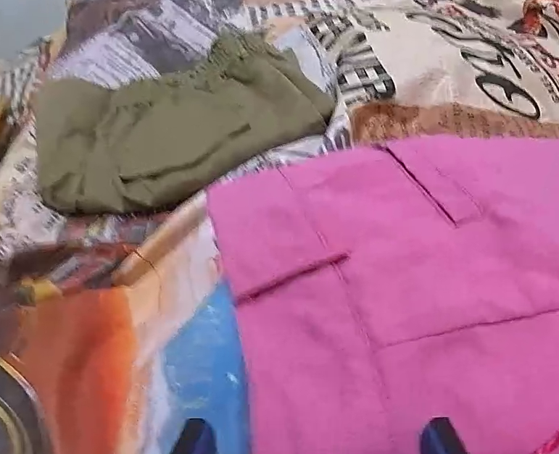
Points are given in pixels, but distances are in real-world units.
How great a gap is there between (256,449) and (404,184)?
14.9 cm

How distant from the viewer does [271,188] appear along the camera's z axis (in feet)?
0.75

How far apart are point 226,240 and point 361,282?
0.07 metres

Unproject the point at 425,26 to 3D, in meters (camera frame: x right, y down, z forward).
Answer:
(0.140, -0.209, 0.404)

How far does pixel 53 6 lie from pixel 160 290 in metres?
1.45

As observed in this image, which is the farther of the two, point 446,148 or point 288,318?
point 446,148

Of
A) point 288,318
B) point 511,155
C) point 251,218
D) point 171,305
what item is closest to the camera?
point 288,318

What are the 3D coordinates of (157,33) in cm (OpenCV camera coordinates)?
(-17.1, -27.7, 57.1)

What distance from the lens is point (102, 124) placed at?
411mm

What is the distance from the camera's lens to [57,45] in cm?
64.8

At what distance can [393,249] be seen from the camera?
0.18 m

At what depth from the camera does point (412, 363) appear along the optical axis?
5.25 inches

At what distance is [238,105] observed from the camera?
395 millimetres

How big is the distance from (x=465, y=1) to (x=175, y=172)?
479 mm

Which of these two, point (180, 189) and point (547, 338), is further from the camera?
point (180, 189)

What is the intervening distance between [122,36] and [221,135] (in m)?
0.32

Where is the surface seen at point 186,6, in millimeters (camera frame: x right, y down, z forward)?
(-140, -333, 597)

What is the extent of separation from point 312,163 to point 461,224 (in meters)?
0.09

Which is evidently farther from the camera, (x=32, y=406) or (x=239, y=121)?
(x=239, y=121)

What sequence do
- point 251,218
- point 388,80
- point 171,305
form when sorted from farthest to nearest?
point 388,80, point 171,305, point 251,218

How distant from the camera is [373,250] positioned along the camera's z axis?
0.584 ft

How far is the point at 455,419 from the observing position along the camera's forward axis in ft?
0.38

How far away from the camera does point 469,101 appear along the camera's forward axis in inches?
13.15
